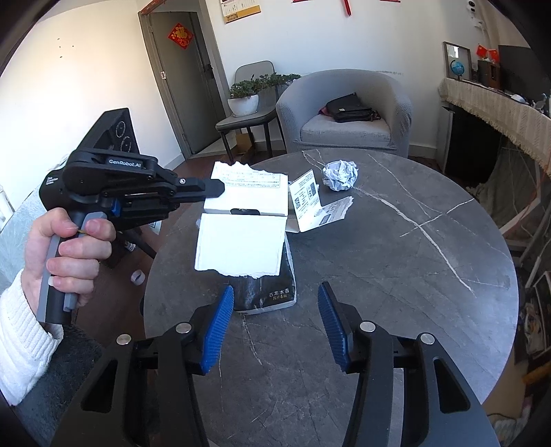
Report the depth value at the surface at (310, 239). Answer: 23.1 cm or so.
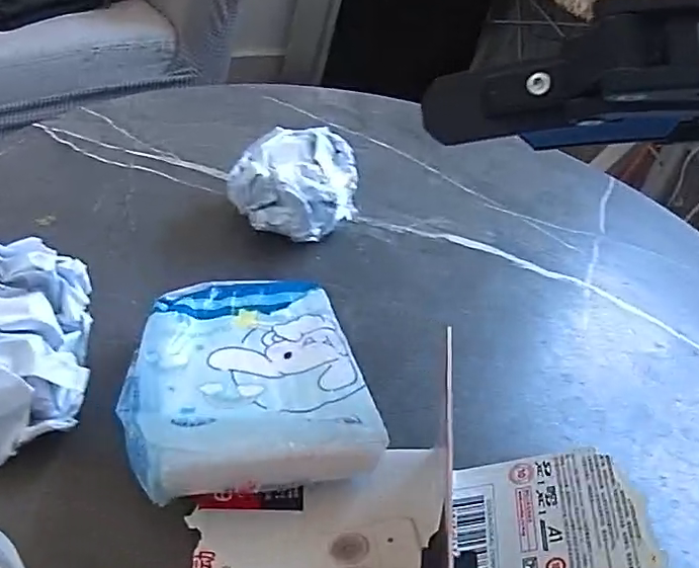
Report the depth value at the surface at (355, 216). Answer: 26.5 cm or so.
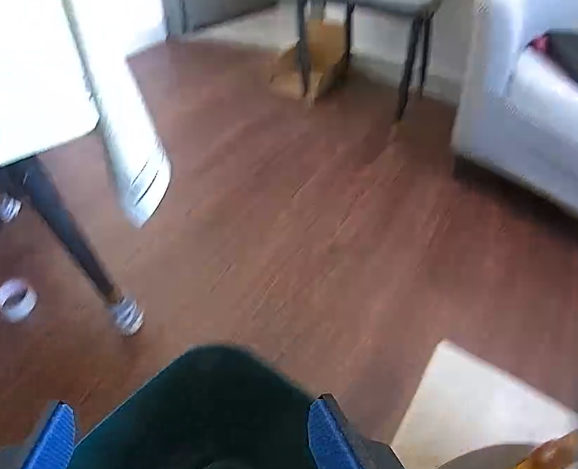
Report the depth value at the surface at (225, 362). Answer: 39.9 cm or so.
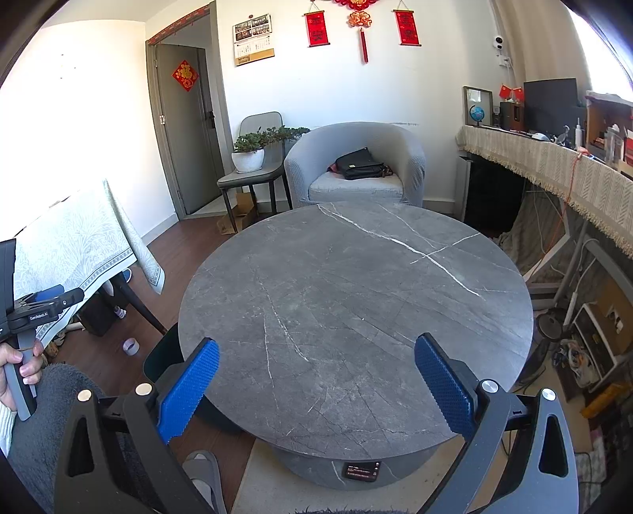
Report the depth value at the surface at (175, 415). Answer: 6.3 cm or so.
